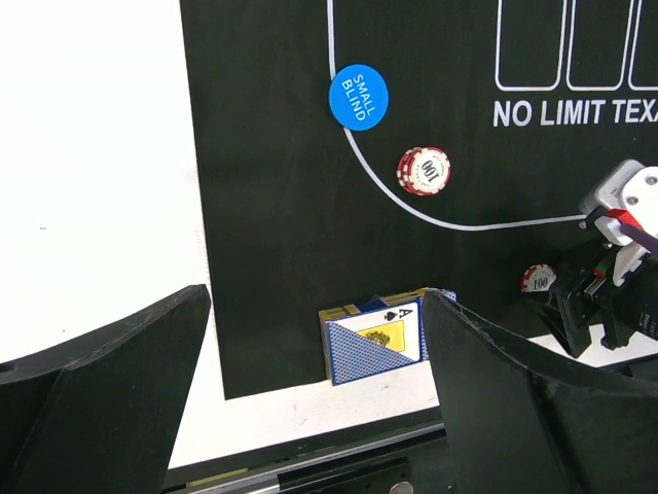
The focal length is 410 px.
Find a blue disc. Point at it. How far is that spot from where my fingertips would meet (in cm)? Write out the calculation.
Where the fingertips would meet: at (313, 298), depth ≈ 14.9 cm
Blue disc: at (357, 92), depth ≈ 32.0 cm
Ahead = object depth - fingertip depth = 32.0 - 14.9 = 17.1 cm
Right of the fingertips ≈ 2.9 cm
Down from the fingertips ≈ -14.4 cm
Total distance = √(ahead² + right² + down²) = √(17.1² + 2.9² + (-14.4)²) = 22.5 cm
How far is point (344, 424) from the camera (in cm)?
39.7
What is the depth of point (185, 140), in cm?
29.5
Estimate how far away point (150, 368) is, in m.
0.102
